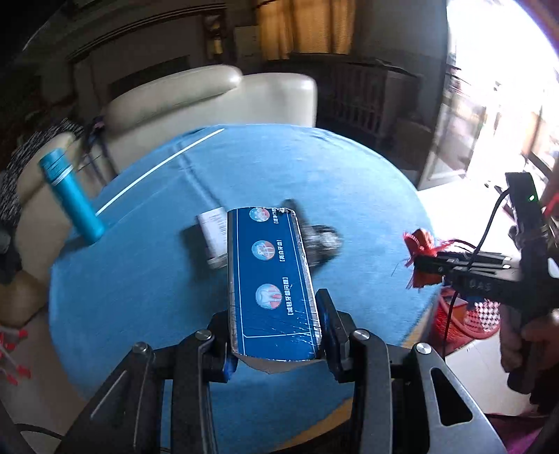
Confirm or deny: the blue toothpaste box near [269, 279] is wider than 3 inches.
no
